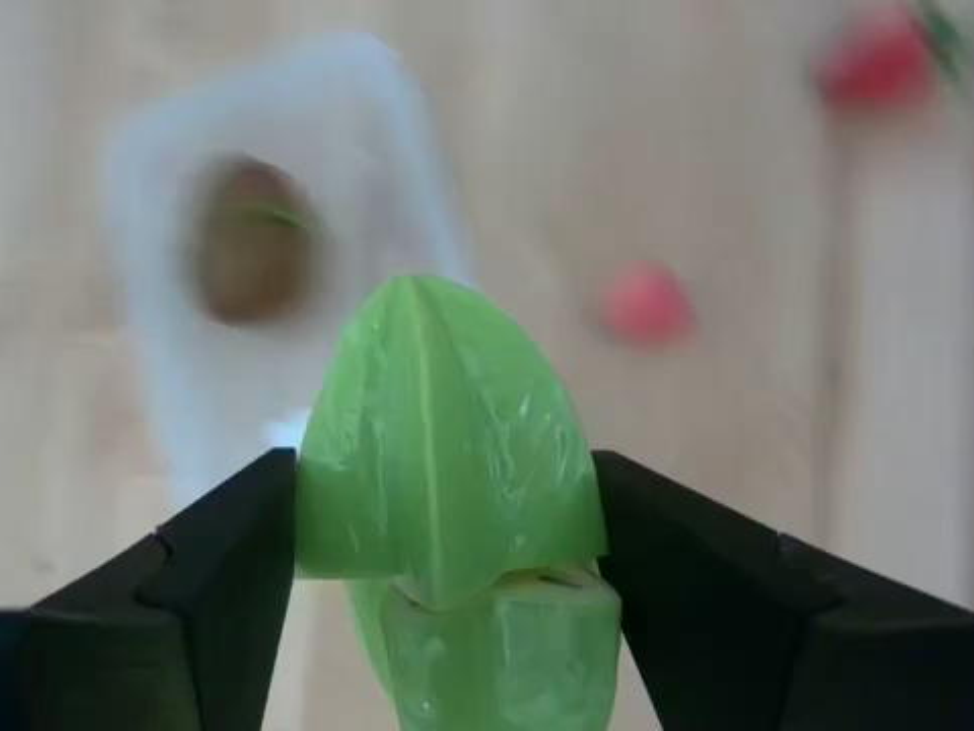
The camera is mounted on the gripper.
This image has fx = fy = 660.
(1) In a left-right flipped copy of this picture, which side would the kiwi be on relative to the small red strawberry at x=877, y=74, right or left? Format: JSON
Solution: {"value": "right"}
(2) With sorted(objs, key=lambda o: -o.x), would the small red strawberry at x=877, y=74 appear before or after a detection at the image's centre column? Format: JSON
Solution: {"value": "before"}
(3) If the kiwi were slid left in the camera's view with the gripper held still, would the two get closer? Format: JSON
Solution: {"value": "no"}
